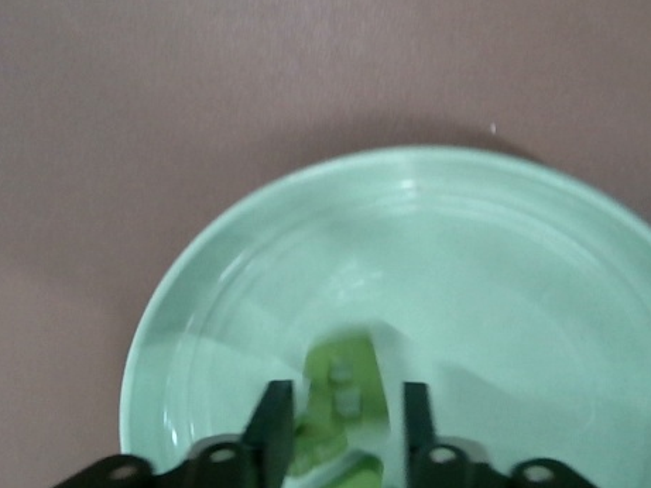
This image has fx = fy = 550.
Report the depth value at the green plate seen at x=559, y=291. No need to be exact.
It's about 17 cm away.
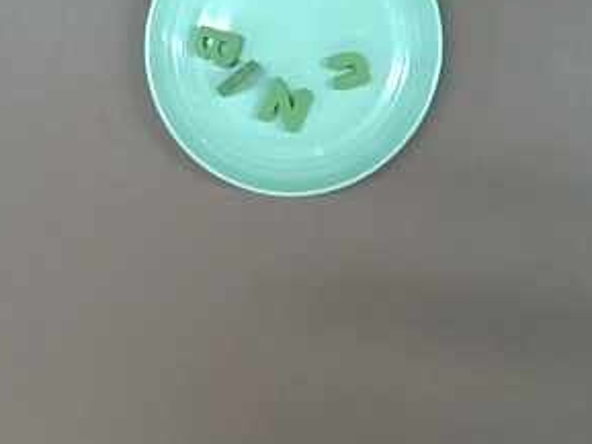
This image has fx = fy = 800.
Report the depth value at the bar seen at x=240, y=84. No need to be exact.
It's about 56 cm away.
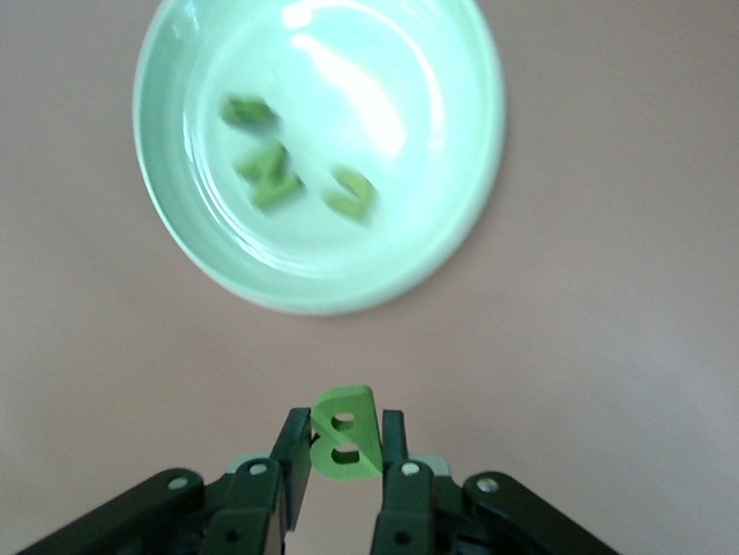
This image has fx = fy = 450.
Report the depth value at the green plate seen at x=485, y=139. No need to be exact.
It's about 22 cm away.
